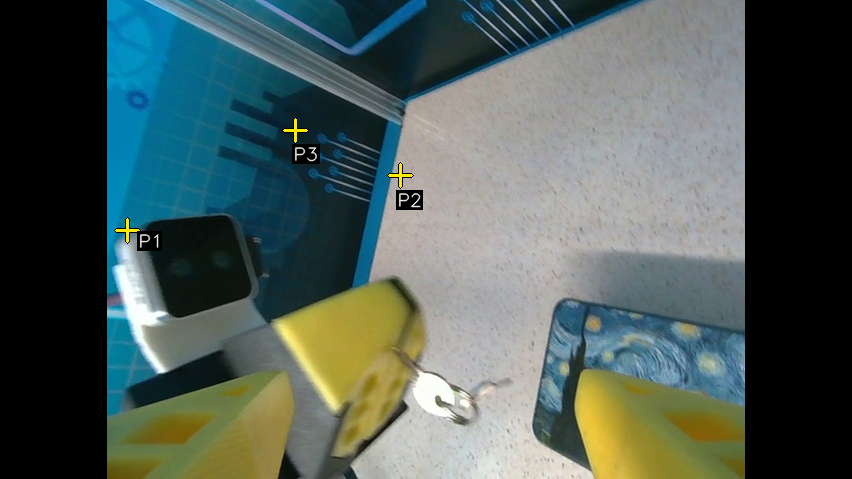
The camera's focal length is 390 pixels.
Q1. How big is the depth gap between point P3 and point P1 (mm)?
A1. 155 mm

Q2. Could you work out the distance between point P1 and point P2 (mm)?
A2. 456 mm

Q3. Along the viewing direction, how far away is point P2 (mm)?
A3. 765 mm

